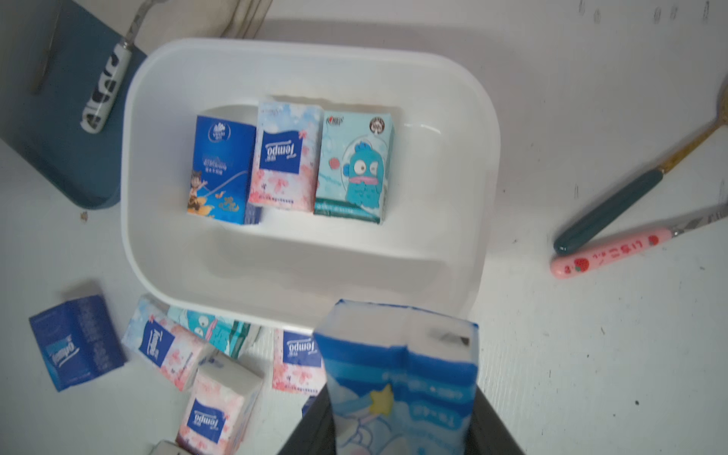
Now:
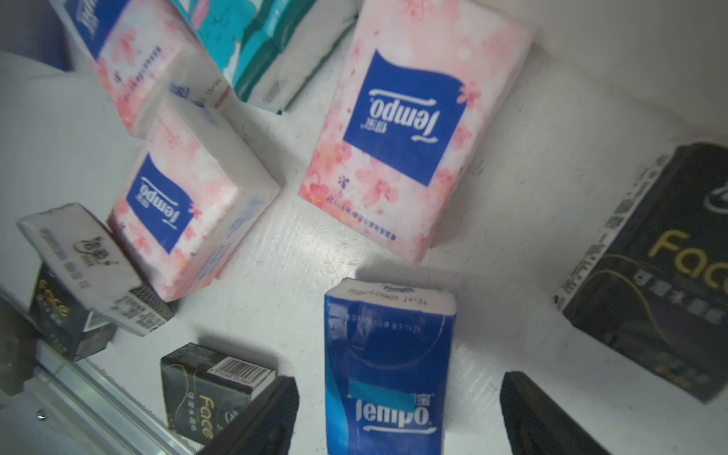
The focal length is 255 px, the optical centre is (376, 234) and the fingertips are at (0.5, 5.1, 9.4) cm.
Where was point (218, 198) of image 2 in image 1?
[236, 405]
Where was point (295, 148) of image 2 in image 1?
[264, 356]
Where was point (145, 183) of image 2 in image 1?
[196, 413]
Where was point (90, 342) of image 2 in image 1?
out of view
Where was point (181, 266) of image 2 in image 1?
[224, 447]
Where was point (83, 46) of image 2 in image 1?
[151, 363]
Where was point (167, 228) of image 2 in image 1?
[213, 430]
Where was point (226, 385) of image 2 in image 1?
out of view
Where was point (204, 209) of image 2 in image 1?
[230, 413]
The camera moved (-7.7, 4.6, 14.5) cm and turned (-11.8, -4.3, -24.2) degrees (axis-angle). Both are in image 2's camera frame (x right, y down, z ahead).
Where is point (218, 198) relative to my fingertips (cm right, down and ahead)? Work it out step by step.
Match in image 1: (236, 405)
Lens distortion: small, but non-square pixels can throw off triangulation
Depth by eye ≈ 10.5 cm
Right of the camera = (x − centre x) × depth ÷ focal length = (218 − 376) × 10.5 ÷ 255 = -6.5 cm
Down from the camera = (y − centre y) × depth ÷ focal length = (198 − 234) × 10.5 ÷ 255 = -1.5 cm
From the fingertips = (right, down, depth) − fingertips = (-6.5, -1.5, 10.5) − (0.5, 5.1, 9.4) = (-7.0, -6.6, 1.1) cm
If I closed now, would that point be between the fingertips? no
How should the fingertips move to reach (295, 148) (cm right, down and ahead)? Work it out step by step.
Match in image 1: (264, 356)
Lens distortion: small, but non-square pixels can throw off triangulation
Depth by eye ≈ 11.6 cm
Right of the camera ≈ -3.7 cm
Down from the camera ≈ -3.7 cm
From the fingertips = (right, down, depth) − fingertips = (-3.7, -3.7, 11.6) − (0.5, 5.1, 9.4) = (-4.2, -8.8, 2.2) cm
If I closed now, would that point be between the fingertips? no
